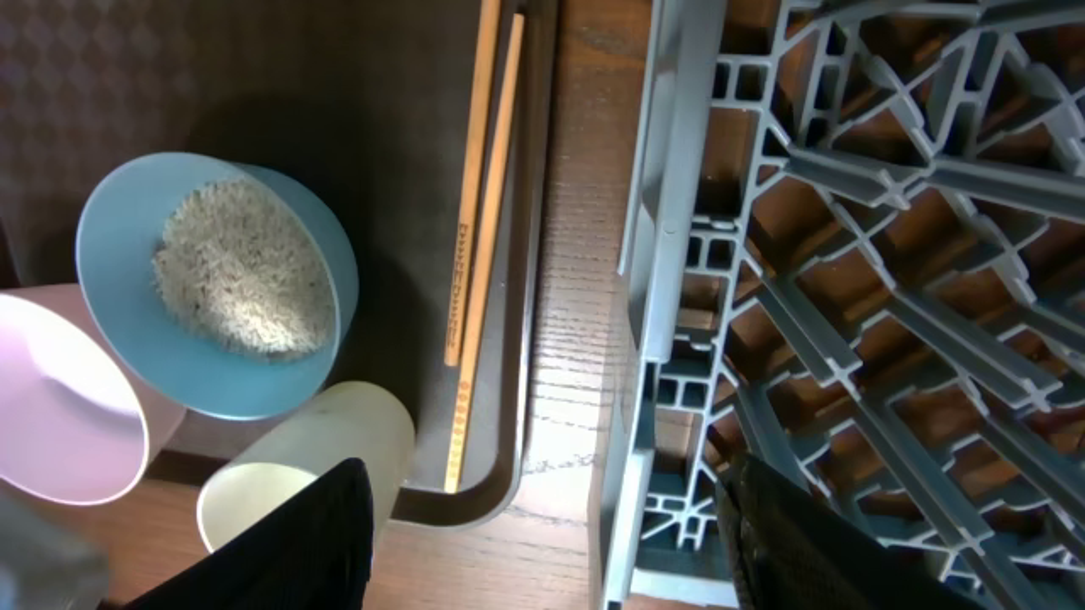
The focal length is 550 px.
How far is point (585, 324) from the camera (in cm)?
26.6
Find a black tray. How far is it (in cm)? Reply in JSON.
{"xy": [314, 90], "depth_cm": 24.2}
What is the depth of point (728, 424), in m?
0.274
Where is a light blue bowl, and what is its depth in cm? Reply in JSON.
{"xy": [231, 387], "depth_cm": 26.6}
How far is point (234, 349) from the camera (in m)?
0.278
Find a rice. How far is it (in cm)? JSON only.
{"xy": [243, 287], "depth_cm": 26.3}
